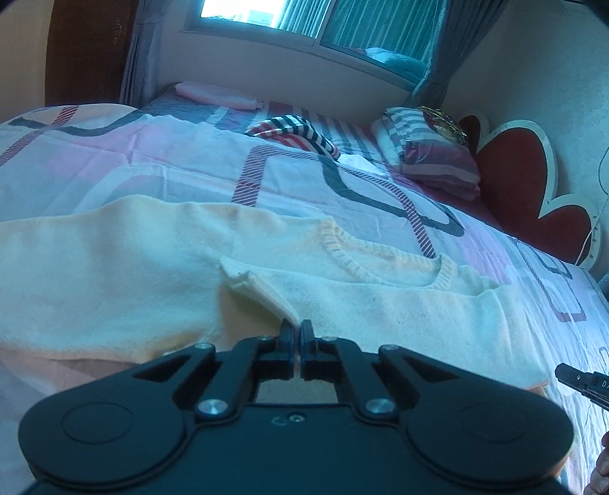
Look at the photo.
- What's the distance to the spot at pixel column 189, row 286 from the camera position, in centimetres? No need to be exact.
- 18 cm.
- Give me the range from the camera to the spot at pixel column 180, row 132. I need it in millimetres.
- 354 mm.
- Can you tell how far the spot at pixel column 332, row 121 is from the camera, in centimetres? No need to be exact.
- 164 cm.
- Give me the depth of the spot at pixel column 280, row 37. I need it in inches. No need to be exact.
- 54 in.
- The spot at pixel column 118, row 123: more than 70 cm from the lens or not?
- Nope.
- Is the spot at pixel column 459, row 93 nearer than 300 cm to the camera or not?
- Yep.
